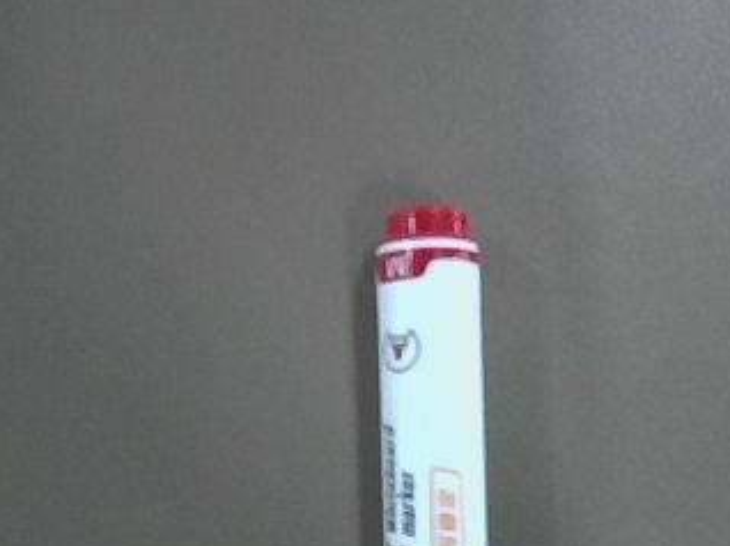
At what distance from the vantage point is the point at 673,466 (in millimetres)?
161

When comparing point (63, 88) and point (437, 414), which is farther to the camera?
point (63, 88)

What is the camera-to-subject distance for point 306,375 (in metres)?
0.164

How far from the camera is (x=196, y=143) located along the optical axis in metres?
0.170

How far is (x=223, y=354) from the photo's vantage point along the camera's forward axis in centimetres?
16.4

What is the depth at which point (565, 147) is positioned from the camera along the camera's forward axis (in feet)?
0.558

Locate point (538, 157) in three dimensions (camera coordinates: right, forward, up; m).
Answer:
(0.027, 0.170, 0.018)

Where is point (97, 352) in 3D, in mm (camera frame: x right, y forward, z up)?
(-41, 164, -12)

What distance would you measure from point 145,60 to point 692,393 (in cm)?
10.0

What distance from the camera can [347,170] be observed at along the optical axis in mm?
169

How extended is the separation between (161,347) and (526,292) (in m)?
0.057

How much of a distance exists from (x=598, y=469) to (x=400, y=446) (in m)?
0.034

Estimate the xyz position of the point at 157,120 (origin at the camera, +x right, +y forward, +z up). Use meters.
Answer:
(-0.033, 0.171, 0.024)

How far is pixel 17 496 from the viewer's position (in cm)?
16.1

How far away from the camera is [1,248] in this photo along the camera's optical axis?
0.549ft

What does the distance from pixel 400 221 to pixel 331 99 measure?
2.8 centimetres

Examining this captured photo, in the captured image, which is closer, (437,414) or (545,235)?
(437,414)

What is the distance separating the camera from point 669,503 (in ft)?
0.526

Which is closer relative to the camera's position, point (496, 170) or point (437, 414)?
point (437, 414)

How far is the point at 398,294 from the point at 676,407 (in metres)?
0.048
